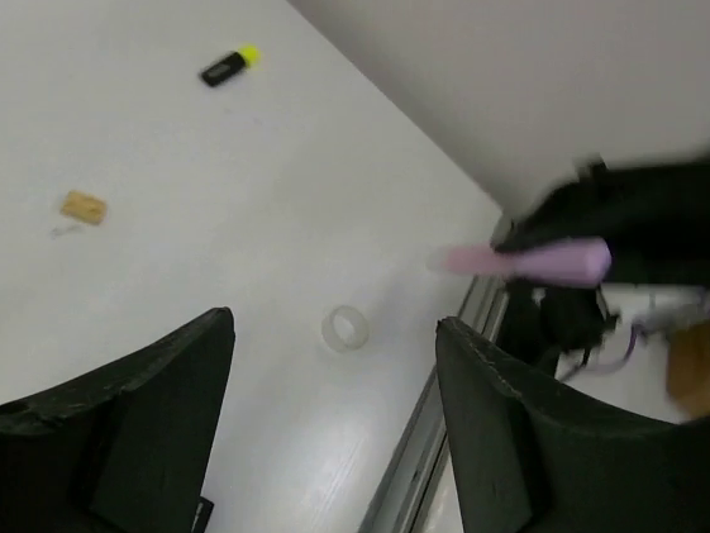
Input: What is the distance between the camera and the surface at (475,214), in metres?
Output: 0.816 m
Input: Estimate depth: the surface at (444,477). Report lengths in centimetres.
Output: 53.3 cm
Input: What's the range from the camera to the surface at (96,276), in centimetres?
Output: 44.4 cm
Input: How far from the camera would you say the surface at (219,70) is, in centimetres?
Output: 63.5 cm
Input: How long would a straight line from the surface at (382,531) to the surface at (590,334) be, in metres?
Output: 0.329 m
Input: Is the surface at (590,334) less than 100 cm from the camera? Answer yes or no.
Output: yes
